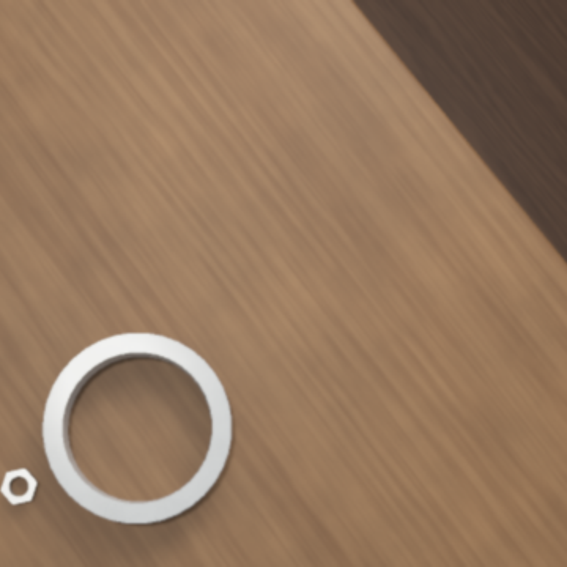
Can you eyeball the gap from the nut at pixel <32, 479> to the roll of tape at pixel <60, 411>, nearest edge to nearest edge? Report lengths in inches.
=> Approximately 0.5 inches.
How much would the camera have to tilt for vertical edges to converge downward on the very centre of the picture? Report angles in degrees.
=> Approximately 11°.
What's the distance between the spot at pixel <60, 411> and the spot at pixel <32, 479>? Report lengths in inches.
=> Approximately 1.6 inches.
